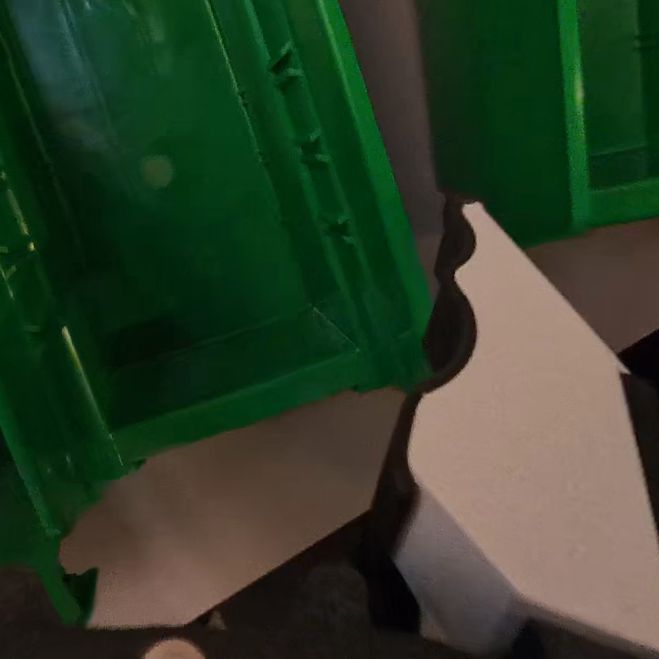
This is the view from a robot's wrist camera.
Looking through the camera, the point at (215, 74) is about 8.0 in away.
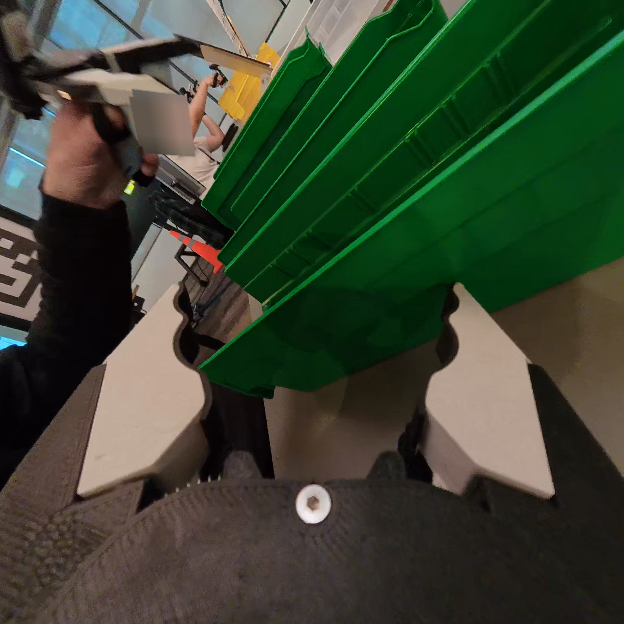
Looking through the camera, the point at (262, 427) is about 12.9 in away.
